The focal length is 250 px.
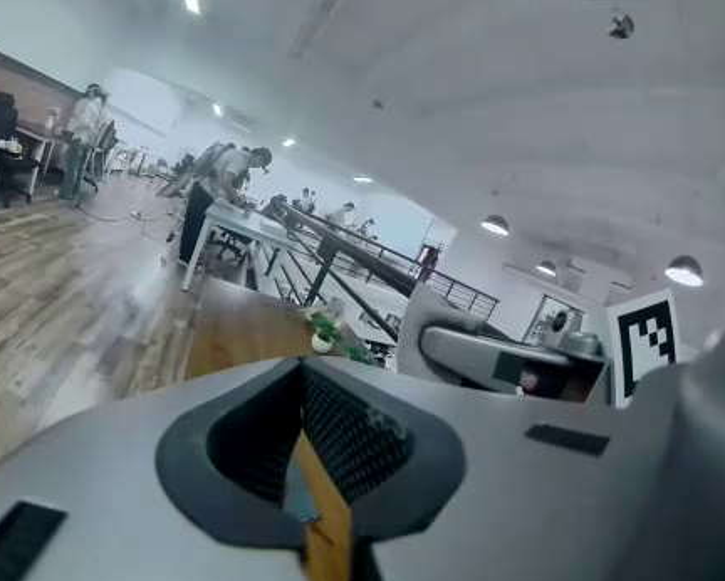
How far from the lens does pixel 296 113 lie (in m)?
3.257

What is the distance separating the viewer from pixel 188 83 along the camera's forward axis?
7.663 feet

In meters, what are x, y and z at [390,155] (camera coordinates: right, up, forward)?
(0.580, 2.359, 4.162)

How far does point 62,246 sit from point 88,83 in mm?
2870

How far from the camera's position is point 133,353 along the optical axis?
1.039 meters

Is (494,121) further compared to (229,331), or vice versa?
(494,121)

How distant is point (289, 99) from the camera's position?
309.8 centimetres

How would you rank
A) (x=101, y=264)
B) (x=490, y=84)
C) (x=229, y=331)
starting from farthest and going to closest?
(x=490, y=84), (x=101, y=264), (x=229, y=331)

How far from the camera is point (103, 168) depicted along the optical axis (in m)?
1.922

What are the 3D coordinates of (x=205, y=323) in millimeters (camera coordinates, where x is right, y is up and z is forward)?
(-388, -99, 570)

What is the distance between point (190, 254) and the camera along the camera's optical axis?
85.26 inches

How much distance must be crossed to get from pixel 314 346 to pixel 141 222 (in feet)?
10.780

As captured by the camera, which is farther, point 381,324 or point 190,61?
point 190,61

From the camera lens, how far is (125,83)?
2112 millimetres

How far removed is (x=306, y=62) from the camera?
283.0cm

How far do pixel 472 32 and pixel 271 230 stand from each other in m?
2.959

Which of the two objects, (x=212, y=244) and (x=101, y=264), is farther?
(x=212, y=244)

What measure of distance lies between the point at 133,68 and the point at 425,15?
13.660ft

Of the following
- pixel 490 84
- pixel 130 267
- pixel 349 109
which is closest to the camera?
pixel 130 267

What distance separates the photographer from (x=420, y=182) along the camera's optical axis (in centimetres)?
462.5

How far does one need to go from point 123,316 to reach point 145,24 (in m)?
4.335

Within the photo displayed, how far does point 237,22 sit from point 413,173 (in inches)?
154.82

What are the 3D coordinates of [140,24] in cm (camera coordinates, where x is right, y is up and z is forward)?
(-304.8, 380.1, 143.6)
